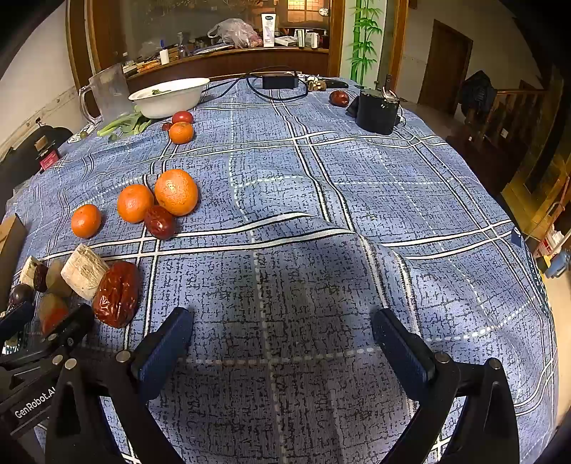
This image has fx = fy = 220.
the spot at (304, 240) range from camera (inches) = 5
distance camera to the spot at (421, 231) (inches) = 6
the spot at (394, 411) z-depth (inches) = 3
estimated depth of the spot at (273, 173) (inches) = 7
distance camera to the spot at (335, 273) (inches) = 5
camera-to-spot at (401, 142) distance (inches) = 9
line length the spot at (421, 231) to the spot at (446, 200) (inches) = 3
